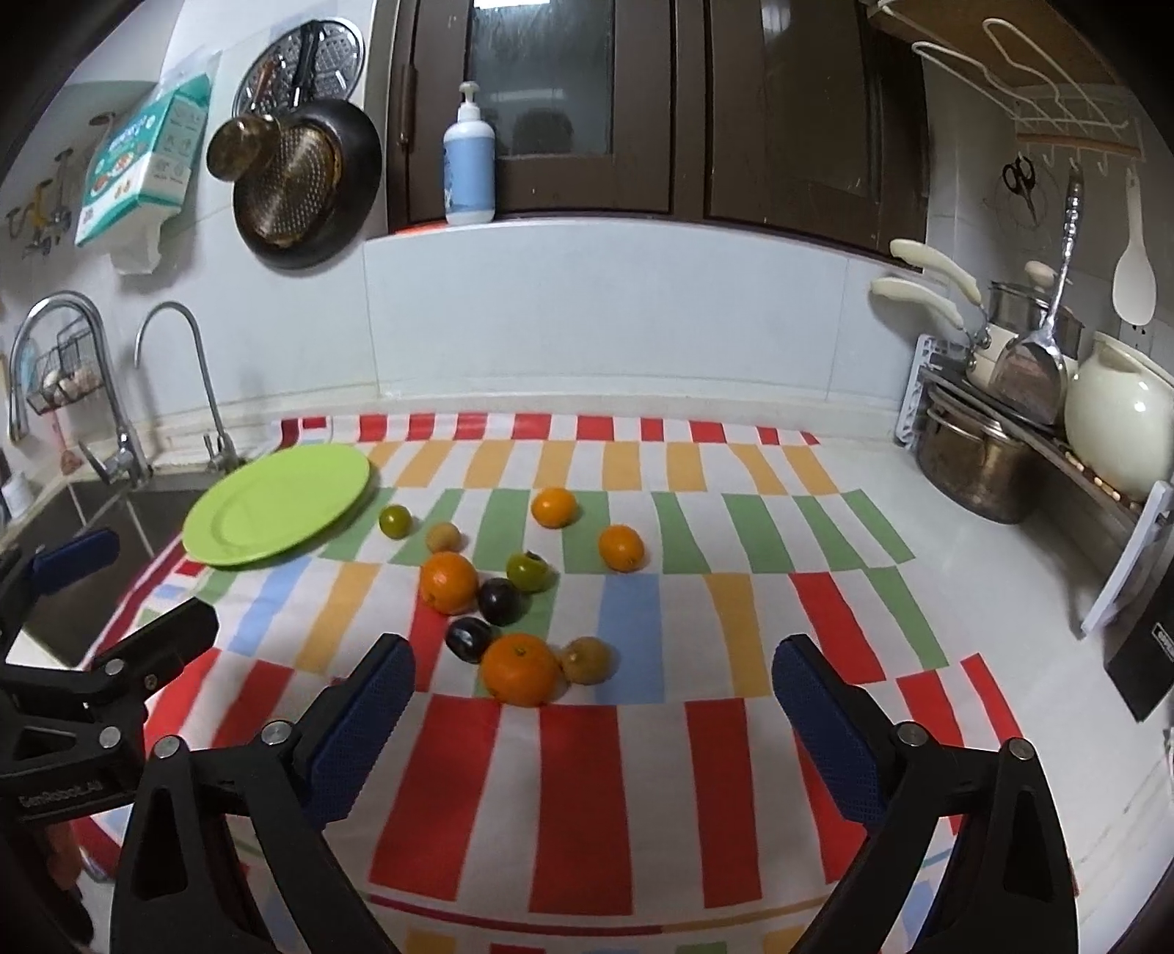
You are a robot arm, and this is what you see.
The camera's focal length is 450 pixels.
**Please estimate how far the colourful striped cloth @ <658, 809> lies from the tan round fruit @ <585, 660>.**
My estimate is 89 millimetres.

**the depth at the colourful striped cloth @ <658, 809>?**
178 millimetres from the camera.

**Which would the camera see as farther away: the green plate @ <266, 508> or the tan round fruit @ <585, 660>?**
The green plate, I'd say.

**open gripper how much for the tan round fruit @ <585, 660>?**
About 29 millimetres, judging by the image.

